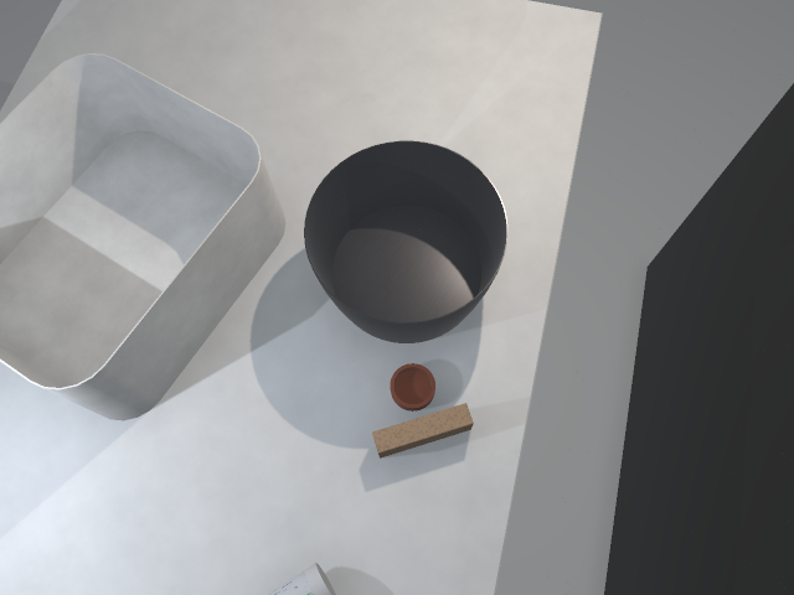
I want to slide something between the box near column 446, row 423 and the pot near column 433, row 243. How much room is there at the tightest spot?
3.4 in
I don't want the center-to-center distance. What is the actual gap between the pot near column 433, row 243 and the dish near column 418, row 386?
1.1 in
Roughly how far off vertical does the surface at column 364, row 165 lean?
5 degrees
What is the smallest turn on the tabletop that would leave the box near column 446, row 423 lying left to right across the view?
17 degrees
